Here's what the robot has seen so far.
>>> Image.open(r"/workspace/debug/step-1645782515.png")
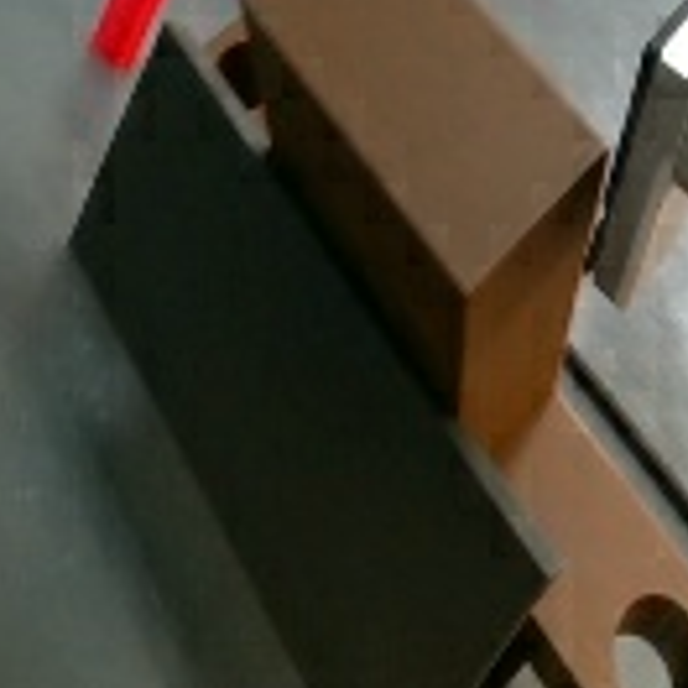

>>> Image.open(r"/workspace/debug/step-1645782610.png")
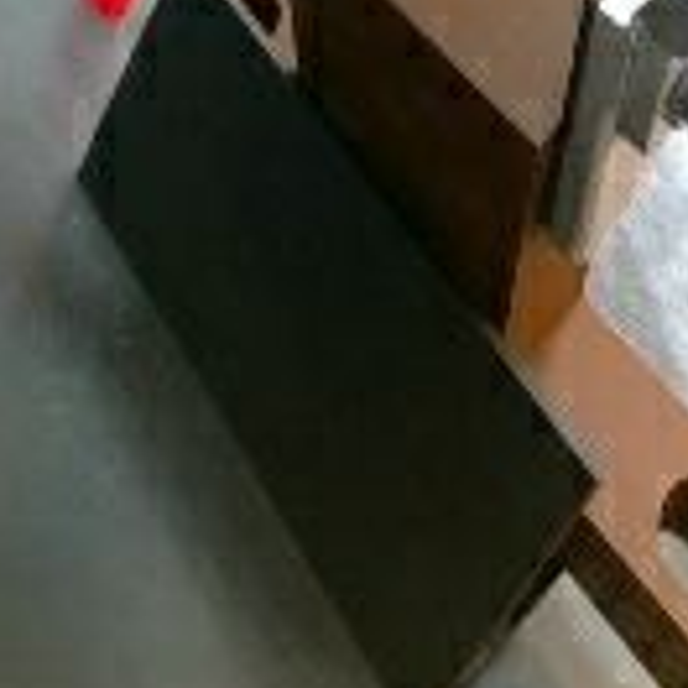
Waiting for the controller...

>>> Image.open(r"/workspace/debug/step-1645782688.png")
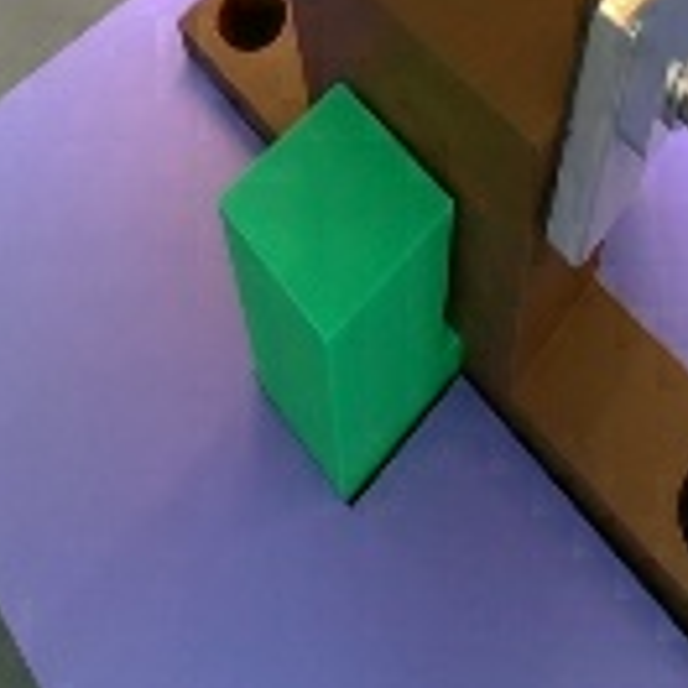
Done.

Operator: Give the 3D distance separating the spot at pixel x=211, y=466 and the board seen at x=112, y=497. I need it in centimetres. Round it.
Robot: about 2 centimeters
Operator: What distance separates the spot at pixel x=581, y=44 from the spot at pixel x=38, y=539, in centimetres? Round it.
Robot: about 13 centimeters
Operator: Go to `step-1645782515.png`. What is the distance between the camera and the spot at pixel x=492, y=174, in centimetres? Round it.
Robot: about 12 centimeters
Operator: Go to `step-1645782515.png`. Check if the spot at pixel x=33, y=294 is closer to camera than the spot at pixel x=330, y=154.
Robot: no
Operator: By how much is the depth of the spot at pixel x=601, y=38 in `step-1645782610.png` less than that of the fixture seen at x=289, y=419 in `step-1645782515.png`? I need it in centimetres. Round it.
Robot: 6 centimeters
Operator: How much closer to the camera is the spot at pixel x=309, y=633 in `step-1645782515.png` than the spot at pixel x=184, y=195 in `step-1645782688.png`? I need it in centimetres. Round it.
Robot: 5 centimeters
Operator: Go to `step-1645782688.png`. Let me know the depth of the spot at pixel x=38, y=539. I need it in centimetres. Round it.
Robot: about 18 centimeters
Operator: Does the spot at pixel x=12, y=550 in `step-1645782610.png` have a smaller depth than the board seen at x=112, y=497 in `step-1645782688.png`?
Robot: yes
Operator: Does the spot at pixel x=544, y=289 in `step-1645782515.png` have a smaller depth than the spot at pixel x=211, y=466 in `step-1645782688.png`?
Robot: yes
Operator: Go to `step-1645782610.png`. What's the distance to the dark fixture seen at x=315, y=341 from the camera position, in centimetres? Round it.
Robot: about 16 centimeters
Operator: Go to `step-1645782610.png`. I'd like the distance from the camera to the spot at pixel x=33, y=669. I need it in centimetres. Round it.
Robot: about 11 centimeters
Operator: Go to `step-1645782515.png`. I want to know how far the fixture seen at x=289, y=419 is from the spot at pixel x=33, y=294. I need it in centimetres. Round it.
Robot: about 6 centimeters
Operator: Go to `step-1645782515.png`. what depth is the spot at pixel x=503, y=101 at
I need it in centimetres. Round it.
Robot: about 13 centimeters
